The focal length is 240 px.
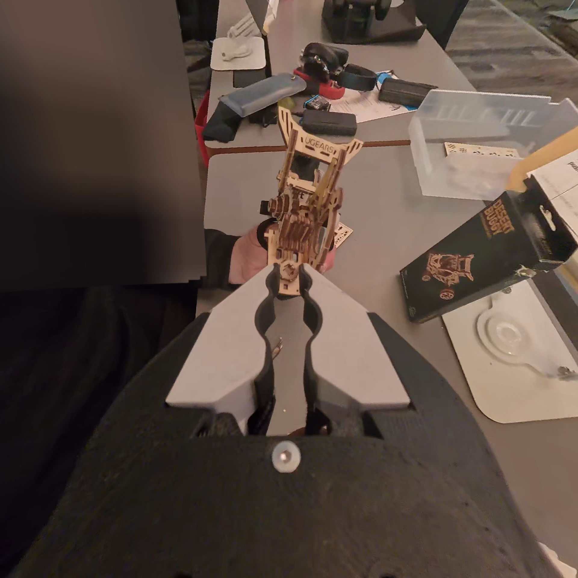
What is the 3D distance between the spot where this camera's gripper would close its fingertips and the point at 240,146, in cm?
53.7

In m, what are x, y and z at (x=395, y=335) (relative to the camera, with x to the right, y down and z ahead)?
(0.037, 0.016, 0.085)

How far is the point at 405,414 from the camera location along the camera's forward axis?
61 mm

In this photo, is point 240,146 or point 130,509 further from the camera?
point 240,146

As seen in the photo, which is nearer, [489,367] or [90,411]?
[90,411]

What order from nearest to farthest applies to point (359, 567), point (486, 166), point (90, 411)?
point (359, 567) < point (90, 411) < point (486, 166)

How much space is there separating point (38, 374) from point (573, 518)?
1.875 ft

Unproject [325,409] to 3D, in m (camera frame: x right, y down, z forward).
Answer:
(0.011, 0.037, 0.075)

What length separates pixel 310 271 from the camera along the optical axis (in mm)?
121

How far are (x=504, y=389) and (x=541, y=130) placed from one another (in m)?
0.60

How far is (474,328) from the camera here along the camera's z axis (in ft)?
1.23

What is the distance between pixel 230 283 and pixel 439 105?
1.938 feet

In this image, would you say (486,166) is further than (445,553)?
Yes

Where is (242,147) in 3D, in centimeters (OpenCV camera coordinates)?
(-10.9, -33.3, 56.9)

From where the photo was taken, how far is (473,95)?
0.50m

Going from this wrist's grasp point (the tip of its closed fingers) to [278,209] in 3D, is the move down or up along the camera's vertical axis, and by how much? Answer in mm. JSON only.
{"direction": "up", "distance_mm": 42}

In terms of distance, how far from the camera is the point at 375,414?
61mm

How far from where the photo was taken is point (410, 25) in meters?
0.86

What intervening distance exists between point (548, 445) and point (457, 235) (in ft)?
0.95

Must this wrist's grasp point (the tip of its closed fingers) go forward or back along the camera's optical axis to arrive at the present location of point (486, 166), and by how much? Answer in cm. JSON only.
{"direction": "forward", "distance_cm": 27.4}

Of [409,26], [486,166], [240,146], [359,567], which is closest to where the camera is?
[359,567]

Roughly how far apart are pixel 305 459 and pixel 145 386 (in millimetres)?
47

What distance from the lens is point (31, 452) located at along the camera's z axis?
19.2cm

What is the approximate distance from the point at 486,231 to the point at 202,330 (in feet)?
1.08

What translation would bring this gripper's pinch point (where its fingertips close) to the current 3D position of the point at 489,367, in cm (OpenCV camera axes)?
(28.7, 12.8, 19.6)

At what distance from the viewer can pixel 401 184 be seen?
0.52 metres

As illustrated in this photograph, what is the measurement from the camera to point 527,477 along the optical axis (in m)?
0.29
